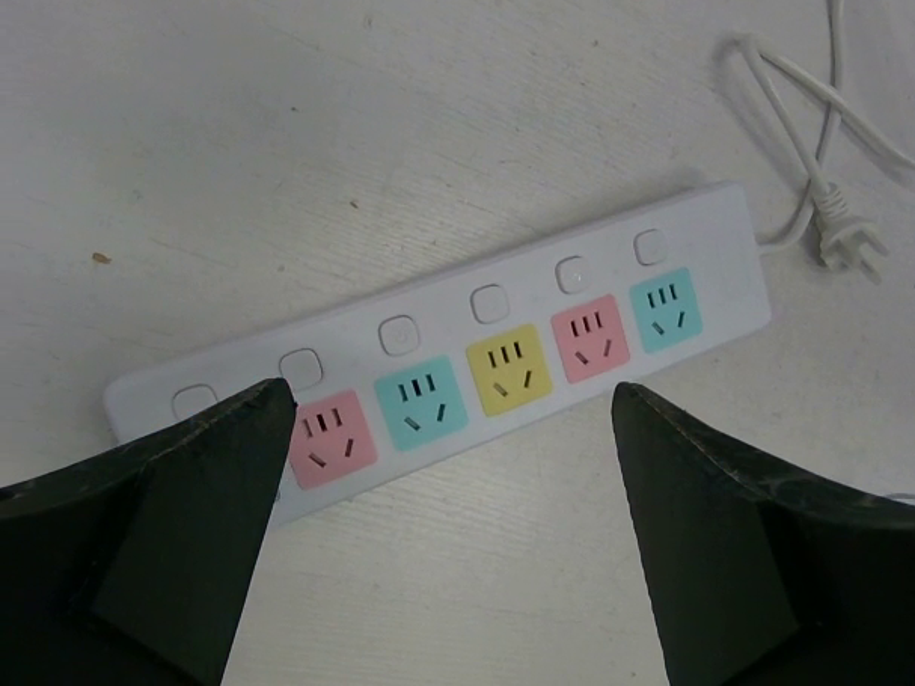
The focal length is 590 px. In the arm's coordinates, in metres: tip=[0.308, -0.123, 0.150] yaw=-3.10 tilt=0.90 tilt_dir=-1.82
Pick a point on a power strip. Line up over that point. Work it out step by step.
Power strip: at (416, 373)
Going straight down, the gripper lands at: (378, 361)
Error right in the picture: about 0.016 m
Error up in the picture: about -0.006 m
Picture right, in the arm's axes = (cos(yaw), sin(yaw)) = (cos(-3.10), sin(-3.10)) = (-0.999, -0.042)
Picture up, in the arm's axes = (-sin(yaw), cos(yaw)) = (0.042, -0.999)
Move = error right * picture right + error up * picture up = 0.016 * (-0.999, -0.042) + (-0.006) * (0.042, -0.999) = (-0.016, 0.005) m
New position = tip + move = (0.308, -0.123) + (-0.016, 0.005) = (0.292, -0.118) m
Distance to move = sqrt((-0.016)^2 + 0.005^2) = 0.017 m
Lined up already (within 0.02 m)? 0.017 < 0.02, so yes
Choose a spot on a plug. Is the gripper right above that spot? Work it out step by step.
Plug: at (849, 234)
Going straight down, the gripper lands at: (378, 361)
Error right in the picture: about 0.259 m
Error up in the picture: about 0.061 m
Picture right, in the arm's axes = (cos(yaw), sin(yaw)) = (cos(-3.10), sin(-3.10)) = (-0.999, -0.042)
Picture up, in the arm's axes = (-sin(yaw), cos(yaw)) = (0.042, -0.999)
Move = error right * picture right + error up * picture up = 0.259 * (-0.999, -0.042) + 0.061 * (0.042, -0.999) = (-0.256, -0.072) m
New position = tip + move = (0.308, -0.123) + (-0.256, -0.072) = (0.052, -0.195) m
Distance to move = sqrt((-0.256)^2 + (-0.072)^2) = 0.266 m
Lined up (within 0.02 m)? 0.266 >= 0.02, so no
